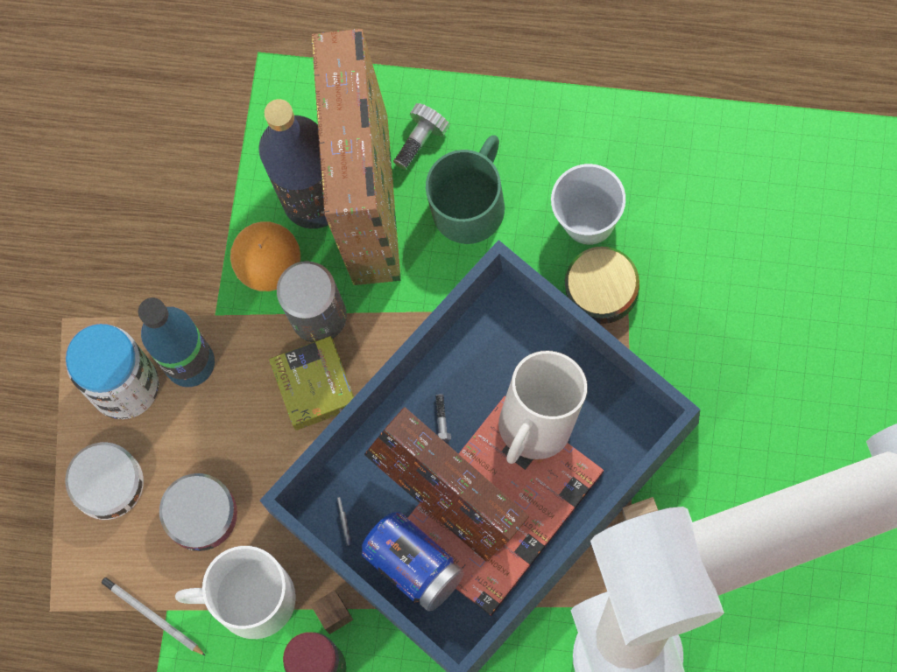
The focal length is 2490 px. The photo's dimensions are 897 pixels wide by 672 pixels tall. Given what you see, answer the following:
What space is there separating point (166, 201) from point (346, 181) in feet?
4.139

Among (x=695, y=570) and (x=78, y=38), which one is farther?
(x=78, y=38)

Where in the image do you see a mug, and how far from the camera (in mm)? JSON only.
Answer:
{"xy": [541, 405], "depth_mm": 2827}

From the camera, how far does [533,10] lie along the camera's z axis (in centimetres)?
388.4

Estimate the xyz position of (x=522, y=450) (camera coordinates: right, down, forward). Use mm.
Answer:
(83, 128, 2773)

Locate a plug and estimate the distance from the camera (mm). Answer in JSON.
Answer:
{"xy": [344, 524], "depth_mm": 2815}

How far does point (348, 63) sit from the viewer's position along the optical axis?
104.95 inches

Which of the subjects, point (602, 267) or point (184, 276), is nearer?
point (602, 267)

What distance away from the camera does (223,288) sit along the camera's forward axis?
2907mm

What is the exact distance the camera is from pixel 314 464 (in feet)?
9.189

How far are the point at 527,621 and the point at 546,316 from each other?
13.92 inches

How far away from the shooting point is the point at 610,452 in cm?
282.1

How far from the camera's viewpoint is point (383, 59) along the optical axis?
3882mm

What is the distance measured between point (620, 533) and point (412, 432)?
53.7 cm

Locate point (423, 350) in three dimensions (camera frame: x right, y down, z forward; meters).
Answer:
(-0.029, 0.017, 2.842)

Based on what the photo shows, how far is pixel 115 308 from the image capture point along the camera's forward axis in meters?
3.813

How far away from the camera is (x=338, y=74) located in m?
2.663

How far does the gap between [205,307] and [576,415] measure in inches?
46.90

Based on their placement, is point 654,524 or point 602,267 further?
point 602,267
